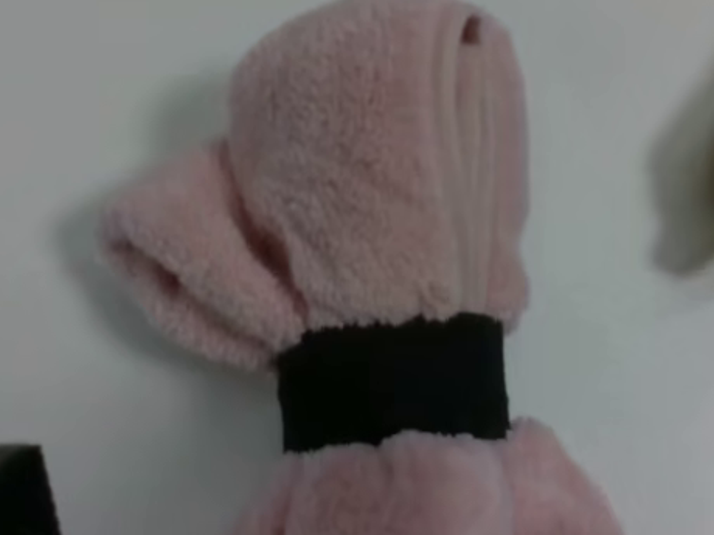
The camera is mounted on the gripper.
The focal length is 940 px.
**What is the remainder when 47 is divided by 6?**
Five

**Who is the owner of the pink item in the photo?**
The photo does not indicate who owns it.

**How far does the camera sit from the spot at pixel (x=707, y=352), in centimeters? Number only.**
25.6

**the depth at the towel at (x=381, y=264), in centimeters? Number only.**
20.2

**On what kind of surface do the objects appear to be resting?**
They appear to be resting on a plain, whitish surface.

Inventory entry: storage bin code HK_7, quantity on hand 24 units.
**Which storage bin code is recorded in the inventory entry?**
The recorded storage bin code is HK_7.

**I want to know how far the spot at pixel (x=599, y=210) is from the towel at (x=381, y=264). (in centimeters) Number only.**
9.3

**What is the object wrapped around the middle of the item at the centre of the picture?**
A black band

